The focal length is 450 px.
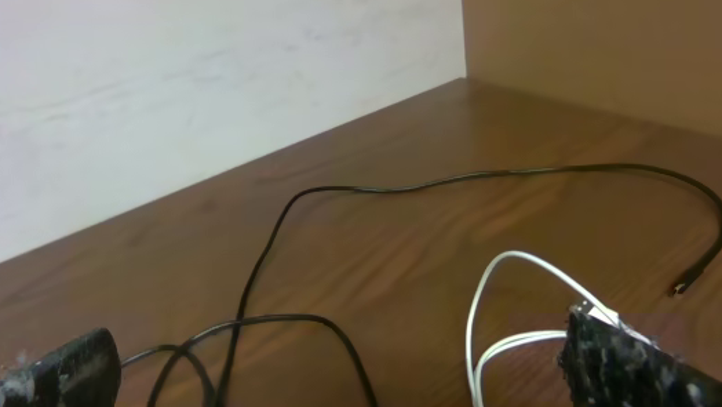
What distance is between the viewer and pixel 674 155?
454 mm

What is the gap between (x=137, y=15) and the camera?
486mm

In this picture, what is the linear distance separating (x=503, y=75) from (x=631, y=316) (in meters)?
0.46

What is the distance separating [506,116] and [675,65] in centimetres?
18.3

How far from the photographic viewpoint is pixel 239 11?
539 millimetres

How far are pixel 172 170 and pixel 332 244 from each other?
27.5cm

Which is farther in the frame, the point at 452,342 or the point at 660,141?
the point at 660,141

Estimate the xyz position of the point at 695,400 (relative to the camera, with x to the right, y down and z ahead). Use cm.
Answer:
(4.6, 2.7, 6.5)

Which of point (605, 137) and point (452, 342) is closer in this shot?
point (452, 342)

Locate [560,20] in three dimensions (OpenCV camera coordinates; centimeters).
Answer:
(24.2, -22.4, 56.4)

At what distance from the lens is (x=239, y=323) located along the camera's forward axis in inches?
13.98

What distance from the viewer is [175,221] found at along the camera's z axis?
51.8 cm

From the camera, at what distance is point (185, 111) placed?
55.0 cm

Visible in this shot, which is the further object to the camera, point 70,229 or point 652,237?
point 70,229

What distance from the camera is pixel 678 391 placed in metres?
0.07

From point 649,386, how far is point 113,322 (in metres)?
0.42

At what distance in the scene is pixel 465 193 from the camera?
461 mm

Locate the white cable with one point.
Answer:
[518,255]
